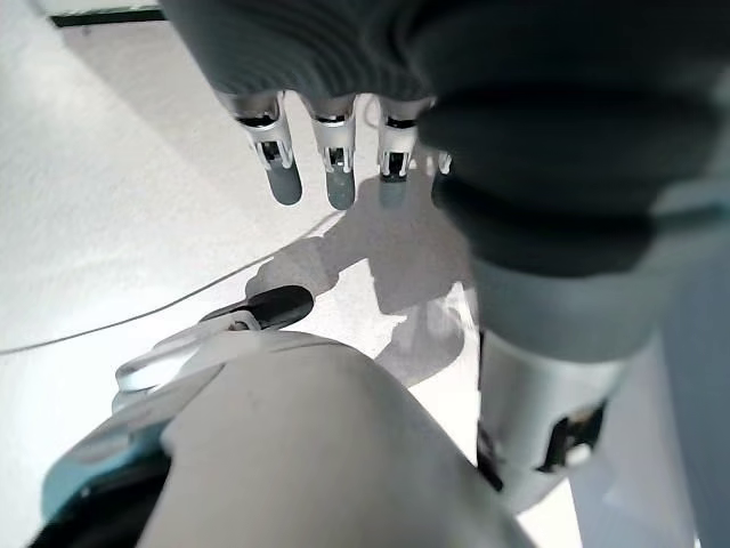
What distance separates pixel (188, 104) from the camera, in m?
0.610 meters
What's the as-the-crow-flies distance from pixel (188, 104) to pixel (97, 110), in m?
0.140 meters
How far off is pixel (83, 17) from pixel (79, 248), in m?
0.365 meters
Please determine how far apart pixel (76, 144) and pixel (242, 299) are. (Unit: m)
0.353 meters
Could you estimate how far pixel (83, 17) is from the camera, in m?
0.550 meters
